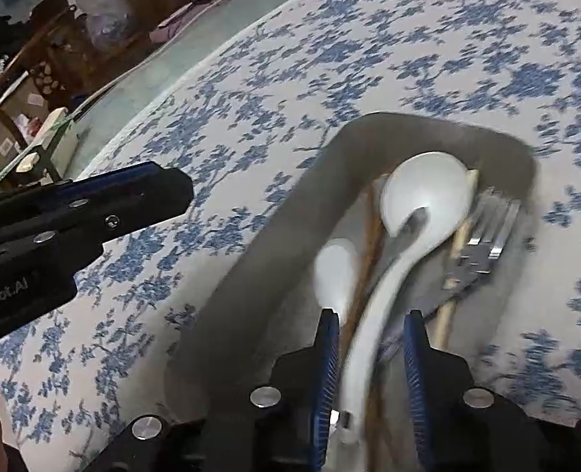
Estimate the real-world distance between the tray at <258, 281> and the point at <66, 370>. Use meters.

0.214 m

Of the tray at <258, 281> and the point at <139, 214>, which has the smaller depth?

the point at <139, 214>

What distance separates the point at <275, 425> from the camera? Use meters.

0.077 m

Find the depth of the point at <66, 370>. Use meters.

0.285 m

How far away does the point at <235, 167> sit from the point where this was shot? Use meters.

0.349 m

